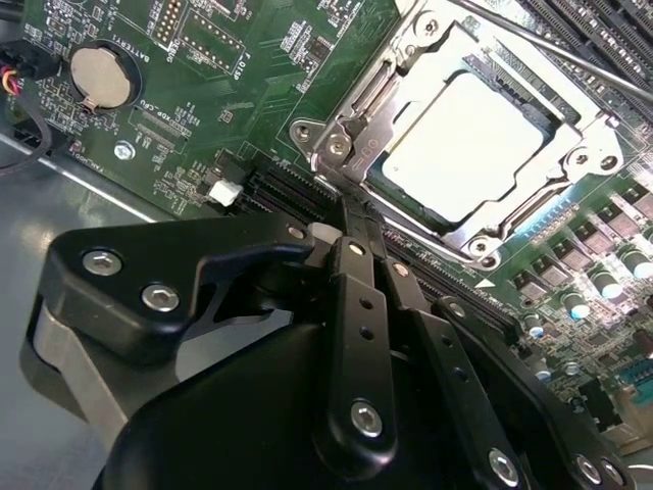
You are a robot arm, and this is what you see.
Query: Please tell me the depth of the cpu cover at (383, 88) as seen from the camera. Measure in millimetres.
Result: 129 mm
Query: If I'm looking through this camera, how far away is the thin metal lever rod at (567, 55), in millimetres?
Result: 122 mm
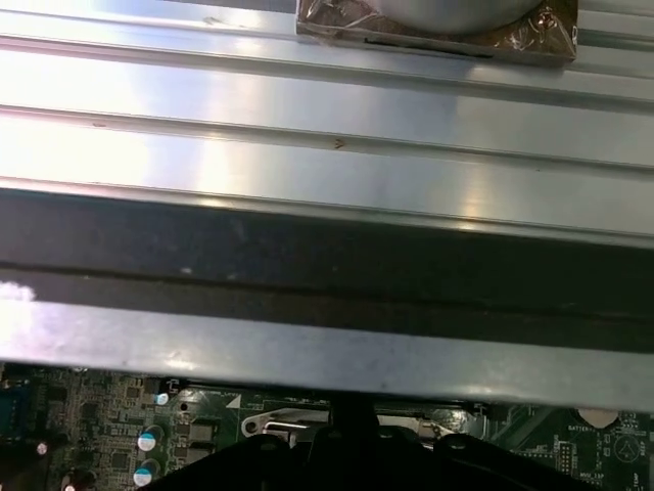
Query: Please tell me the depth of the surface at (424, 99) as seen from the camera. Measure in millimetres.
Result: 233 mm
Query: If I'm looking through this camera, how far away is the surface at (480, 123), in millimetres?
Result: 233 mm
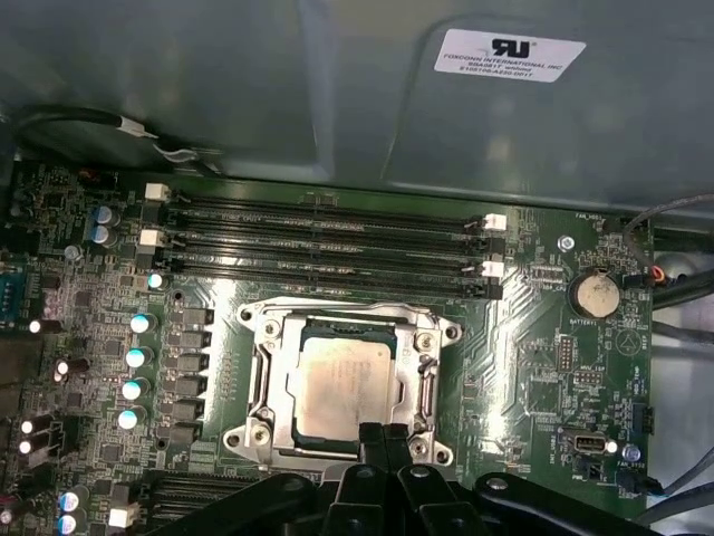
Query: Please tell me the depth of the cpu cover at (270, 385) as seen from the camera. Measure in millimetres.
Result: 194 mm
Query: If I'm looking through this camera, how far away is the green motherboard at (536, 324), in millimetres?
Result: 206 mm
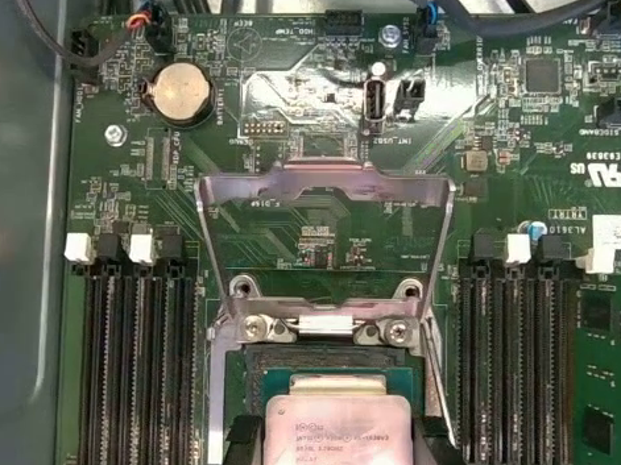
Query: Please tell me the depth of the surface at (270, 216) as seen from the camera. Measure in millimetres.
Result: 177 mm
Query: If I'm looking through this camera, how far away is the cpu cover at (323, 185), in millimetres?
Result: 176 mm
